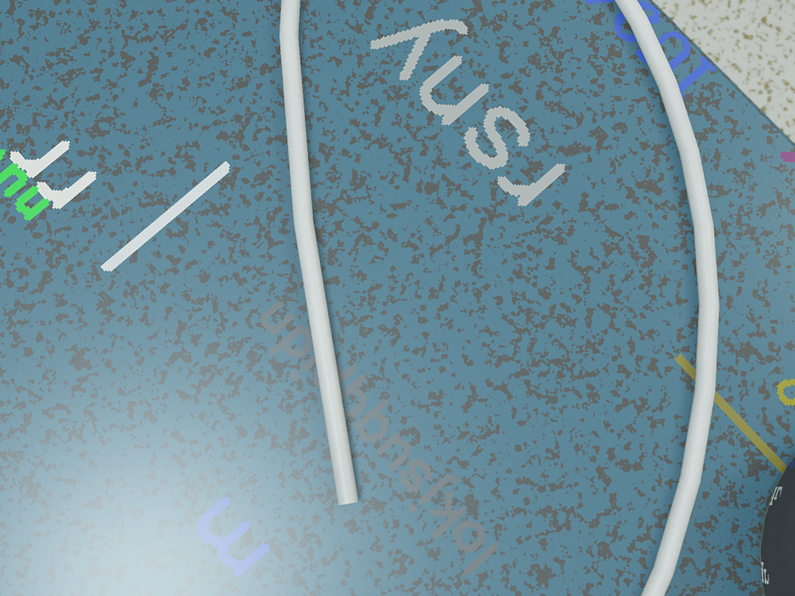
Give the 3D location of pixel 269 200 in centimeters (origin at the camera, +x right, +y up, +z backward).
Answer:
(-3.5, 2.6, -27.8)

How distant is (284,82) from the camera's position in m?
0.279

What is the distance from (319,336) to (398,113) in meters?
0.066

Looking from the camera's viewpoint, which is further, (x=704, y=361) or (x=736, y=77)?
(x=736, y=77)

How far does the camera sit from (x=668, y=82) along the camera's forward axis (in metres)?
0.279

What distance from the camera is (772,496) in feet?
0.855

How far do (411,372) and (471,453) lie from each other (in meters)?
0.026

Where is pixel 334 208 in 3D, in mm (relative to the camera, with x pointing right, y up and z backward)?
(-17, 24, -278)

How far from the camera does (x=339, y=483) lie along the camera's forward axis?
0.261 meters

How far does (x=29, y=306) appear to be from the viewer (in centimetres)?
27.3

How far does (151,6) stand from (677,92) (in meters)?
0.147

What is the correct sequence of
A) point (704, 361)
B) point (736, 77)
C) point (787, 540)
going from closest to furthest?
point (787, 540) < point (704, 361) < point (736, 77)

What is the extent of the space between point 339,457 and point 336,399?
0.015 metres

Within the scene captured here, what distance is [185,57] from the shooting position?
0.285m

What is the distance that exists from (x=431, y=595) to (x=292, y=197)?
0.360ft

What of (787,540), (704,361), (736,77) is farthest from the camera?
(736,77)

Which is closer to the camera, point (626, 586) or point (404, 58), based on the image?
point (626, 586)

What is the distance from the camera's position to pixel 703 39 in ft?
4.095

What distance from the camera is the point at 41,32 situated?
28.6cm

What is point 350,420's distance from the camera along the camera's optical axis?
0.881ft

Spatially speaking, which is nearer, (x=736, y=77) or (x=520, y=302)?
(x=520, y=302)

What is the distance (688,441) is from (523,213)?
74 mm

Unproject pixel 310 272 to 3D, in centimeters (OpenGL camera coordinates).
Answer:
(-2.3, 0.7, -27.0)
